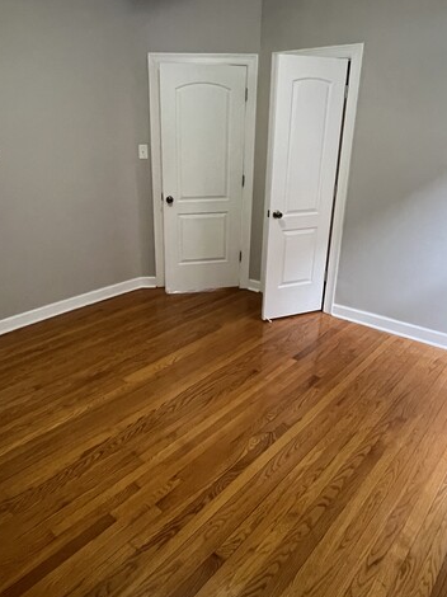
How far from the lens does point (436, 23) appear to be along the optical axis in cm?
281

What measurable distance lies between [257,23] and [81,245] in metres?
2.37

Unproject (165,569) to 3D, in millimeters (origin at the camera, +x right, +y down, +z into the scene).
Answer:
(-216, 985, 1577)

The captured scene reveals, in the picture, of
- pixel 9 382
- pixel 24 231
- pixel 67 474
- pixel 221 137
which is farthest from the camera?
pixel 221 137

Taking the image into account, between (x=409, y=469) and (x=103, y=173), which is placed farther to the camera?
(x=103, y=173)

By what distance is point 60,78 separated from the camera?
318 centimetres

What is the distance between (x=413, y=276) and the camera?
3.27 m

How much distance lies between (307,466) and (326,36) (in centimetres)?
302

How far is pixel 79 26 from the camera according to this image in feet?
10.5

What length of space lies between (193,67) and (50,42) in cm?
116

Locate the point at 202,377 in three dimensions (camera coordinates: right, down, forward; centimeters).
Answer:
(-14, 50, 276)

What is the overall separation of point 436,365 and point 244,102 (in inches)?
104

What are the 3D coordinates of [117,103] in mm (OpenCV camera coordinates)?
(-907, -1653, 3588)

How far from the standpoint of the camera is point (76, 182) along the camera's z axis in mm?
3483

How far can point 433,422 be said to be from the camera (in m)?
2.44

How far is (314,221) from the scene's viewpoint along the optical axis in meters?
3.51

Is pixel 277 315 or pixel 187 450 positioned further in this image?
pixel 277 315

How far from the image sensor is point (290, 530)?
1760 millimetres

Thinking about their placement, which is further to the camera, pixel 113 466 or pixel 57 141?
pixel 57 141

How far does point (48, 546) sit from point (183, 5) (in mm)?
3855

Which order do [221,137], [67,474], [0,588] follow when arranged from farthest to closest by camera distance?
[221,137], [67,474], [0,588]

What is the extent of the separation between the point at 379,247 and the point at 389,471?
5.99ft

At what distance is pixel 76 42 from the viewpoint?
322 cm
